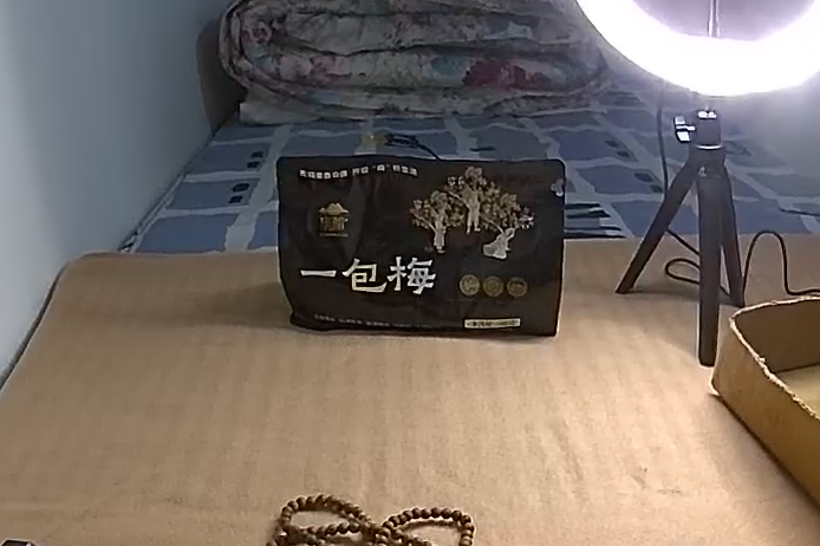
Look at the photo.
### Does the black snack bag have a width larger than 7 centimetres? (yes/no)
Yes

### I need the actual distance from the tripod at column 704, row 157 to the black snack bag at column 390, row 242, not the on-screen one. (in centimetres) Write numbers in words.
Twenty-seven centimetres

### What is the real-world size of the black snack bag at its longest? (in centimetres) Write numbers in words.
Twenty-three centimetres

